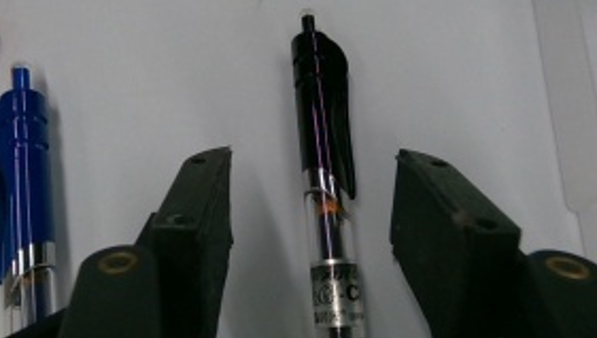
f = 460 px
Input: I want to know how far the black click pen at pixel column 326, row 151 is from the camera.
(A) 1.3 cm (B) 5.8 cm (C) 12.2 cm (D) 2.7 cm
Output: (C) 12.2 cm
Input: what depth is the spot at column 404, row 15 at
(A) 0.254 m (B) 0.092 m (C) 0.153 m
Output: (C) 0.153 m
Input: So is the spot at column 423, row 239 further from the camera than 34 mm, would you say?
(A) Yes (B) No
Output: (A) Yes
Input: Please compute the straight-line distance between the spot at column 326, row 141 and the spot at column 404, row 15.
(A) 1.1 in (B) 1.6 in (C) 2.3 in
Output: (C) 2.3 in
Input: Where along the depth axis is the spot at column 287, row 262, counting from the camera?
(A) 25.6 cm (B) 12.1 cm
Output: (B) 12.1 cm
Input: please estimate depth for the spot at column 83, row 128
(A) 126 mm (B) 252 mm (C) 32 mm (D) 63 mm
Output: (A) 126 mm
